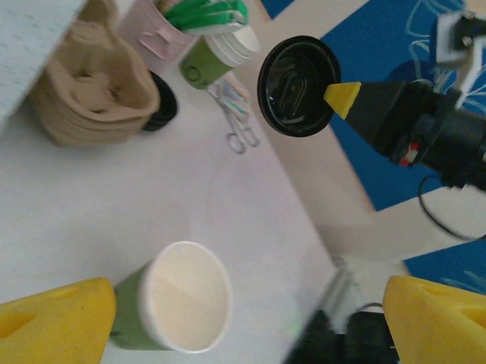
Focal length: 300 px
Question: A list of the two items meant to run from right to left was accidentally written left to right. Which item heads that mistaken list, the cup or the round black plastic lid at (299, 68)?
Answer: the cup

Question: Suppose the camera faces due south. Is the cup on the west or east side of the round black plastic lid?
Answer: east

